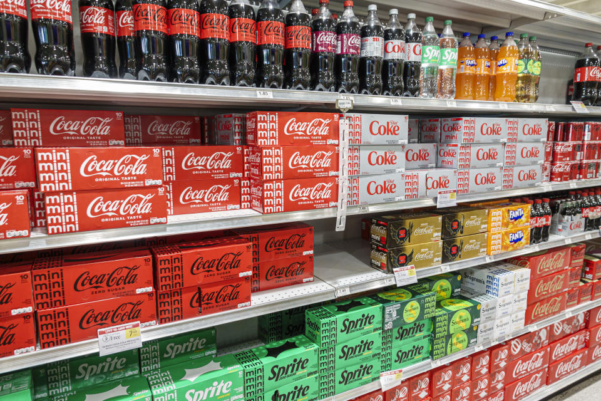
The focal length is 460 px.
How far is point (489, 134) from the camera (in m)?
1.772
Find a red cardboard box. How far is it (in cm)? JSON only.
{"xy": [90, 277], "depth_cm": 116.8}
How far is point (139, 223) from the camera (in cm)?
118.2
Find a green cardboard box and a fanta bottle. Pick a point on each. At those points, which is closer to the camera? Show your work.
Green cardboard box: pixel (177, 349), depth ≈ 141.1 cm
Fanta bottle: pixel (506, 69), depth ≈ 179.2 cm
Compare the depths: 141.1 < 179.2
Answer: green cardboard box
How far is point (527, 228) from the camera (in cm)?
193.9
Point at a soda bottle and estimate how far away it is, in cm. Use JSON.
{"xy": [371, 54], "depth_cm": 146.8}
